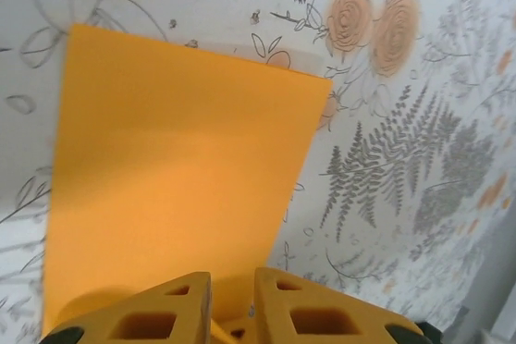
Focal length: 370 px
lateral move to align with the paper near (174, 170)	Left: 2.0 centimeters.
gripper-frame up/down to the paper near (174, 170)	Up: 1.3 centimeters.
